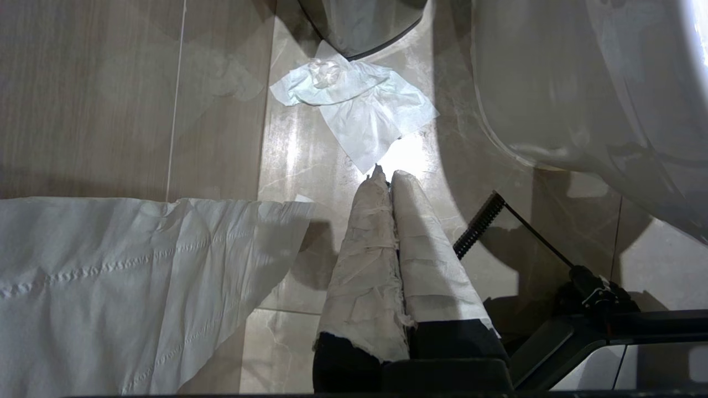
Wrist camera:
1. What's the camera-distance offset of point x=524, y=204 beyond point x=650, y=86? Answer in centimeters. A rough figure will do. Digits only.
37
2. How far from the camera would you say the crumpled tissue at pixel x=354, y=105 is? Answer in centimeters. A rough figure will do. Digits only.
61
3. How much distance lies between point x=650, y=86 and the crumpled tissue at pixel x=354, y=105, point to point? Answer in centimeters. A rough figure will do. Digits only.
44
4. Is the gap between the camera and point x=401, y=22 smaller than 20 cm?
no
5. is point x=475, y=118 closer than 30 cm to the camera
no
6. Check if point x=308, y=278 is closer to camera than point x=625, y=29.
no
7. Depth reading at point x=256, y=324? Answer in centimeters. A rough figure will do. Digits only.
62
